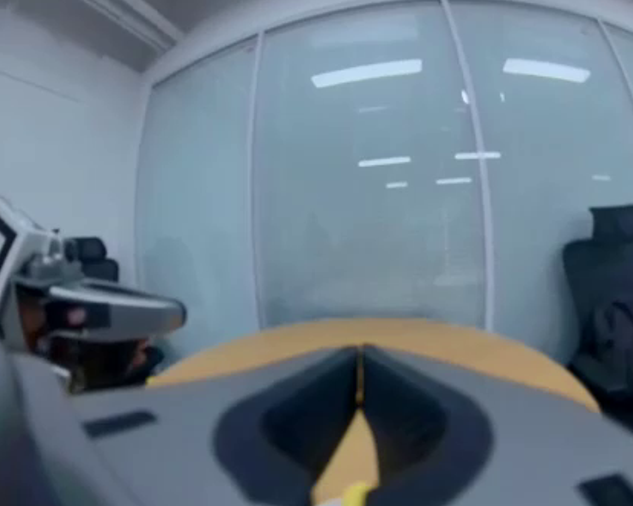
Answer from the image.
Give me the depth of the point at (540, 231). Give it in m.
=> approximately 0.676 m
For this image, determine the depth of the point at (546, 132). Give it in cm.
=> approximately 61.3 cm
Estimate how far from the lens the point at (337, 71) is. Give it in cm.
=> approximately 93.7 cm
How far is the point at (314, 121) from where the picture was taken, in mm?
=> approximately 999 mm
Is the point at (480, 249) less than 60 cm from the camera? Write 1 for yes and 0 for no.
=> 0
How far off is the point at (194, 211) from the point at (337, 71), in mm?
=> approximately 1098 mm
